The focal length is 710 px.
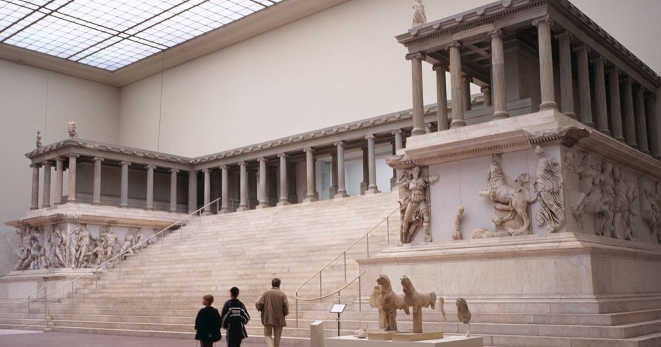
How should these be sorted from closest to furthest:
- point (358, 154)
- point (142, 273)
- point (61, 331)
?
point (61, 331) < point (142, 273) < point (358, 154)

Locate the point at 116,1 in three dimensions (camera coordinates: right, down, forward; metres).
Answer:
(-11.33, -9.16, 38.03)

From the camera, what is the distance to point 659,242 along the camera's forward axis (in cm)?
2079

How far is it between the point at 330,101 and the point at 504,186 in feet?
70.2

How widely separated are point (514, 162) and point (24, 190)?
115 feet

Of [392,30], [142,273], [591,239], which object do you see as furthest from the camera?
[392,30]

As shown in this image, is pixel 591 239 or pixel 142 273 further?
pixel 142 273

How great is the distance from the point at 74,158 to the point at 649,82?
24517mm

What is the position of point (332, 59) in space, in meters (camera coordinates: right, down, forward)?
(0.11, -5.94, 37.09)

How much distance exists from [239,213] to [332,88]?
8.20 meters

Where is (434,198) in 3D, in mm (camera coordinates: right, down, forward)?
(2585, 628, 17655)

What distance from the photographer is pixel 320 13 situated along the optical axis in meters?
38.1

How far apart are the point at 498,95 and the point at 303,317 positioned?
728cm

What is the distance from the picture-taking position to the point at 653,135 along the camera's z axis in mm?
24460

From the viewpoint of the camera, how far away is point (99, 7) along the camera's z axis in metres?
38.7

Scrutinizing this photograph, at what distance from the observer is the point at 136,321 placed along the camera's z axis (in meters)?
21.5

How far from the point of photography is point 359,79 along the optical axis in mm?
35554

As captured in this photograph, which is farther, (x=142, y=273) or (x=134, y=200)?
(x=134, y=200)

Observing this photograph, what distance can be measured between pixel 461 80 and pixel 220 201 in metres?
23.6

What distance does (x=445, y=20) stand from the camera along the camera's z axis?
1835 centimetres

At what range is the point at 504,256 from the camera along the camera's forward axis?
50.7 ft

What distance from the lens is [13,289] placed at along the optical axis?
3162 centimetres

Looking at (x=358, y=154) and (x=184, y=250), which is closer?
(x=184, y=250)
